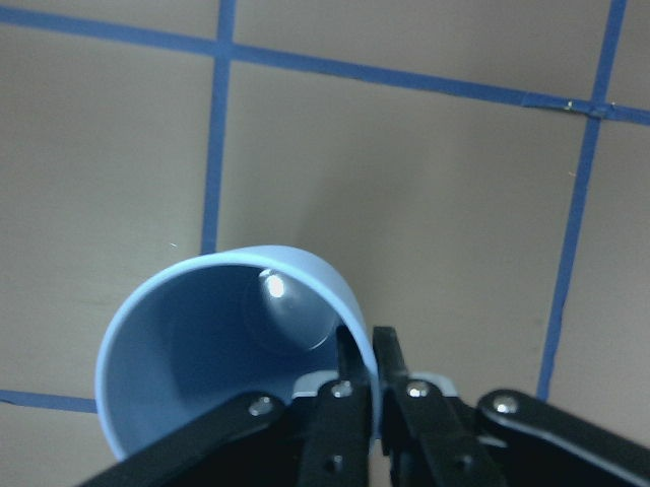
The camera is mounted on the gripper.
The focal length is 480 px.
distance pixel x=225, y=344 to pixel x=385, y=373 (millimeters):
121
depth to pixel x=14, y=370 (millimeters):
314
pixel x=459, y=296-pixel x=385, y=373 closer to camera:
pixel x=385, y=373
pixel x=147, y=297 camera depth (millimeters):
159
pixel x=112, y=287 or pixel x=225, y=344 farther away:
pixel x=112, y=287
pixel x=271, y=210 z-depth (millimeters):
309
